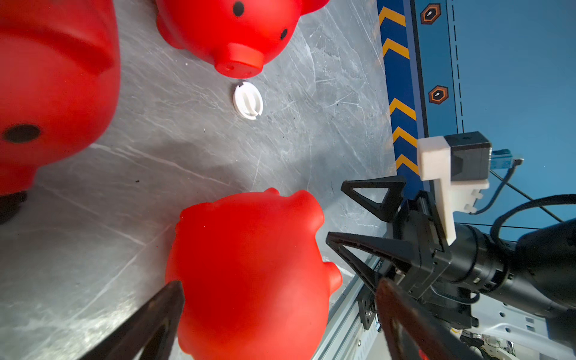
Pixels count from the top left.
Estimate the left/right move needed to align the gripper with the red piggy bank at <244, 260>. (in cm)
1.9 cm left

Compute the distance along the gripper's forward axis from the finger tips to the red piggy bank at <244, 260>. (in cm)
~1.2 cm

